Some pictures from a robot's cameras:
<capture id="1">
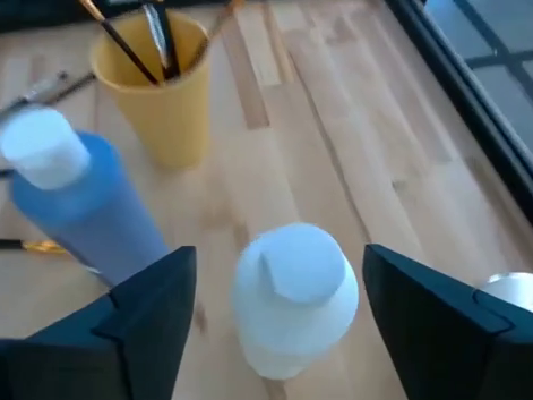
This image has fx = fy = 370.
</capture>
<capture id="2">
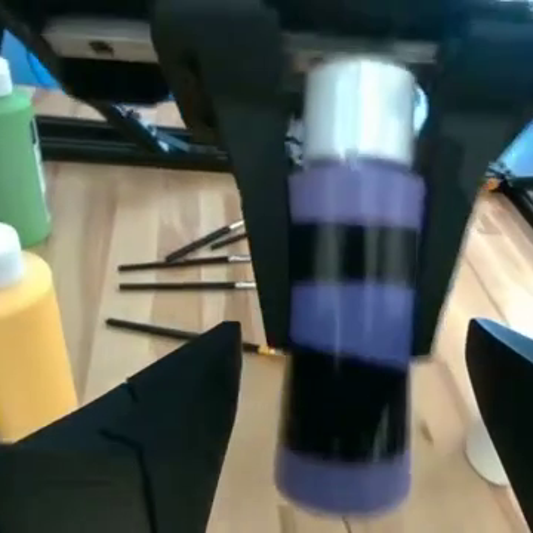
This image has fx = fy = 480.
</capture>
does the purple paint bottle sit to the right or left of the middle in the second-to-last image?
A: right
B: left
B
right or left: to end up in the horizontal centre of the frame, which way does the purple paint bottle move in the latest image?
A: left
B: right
A
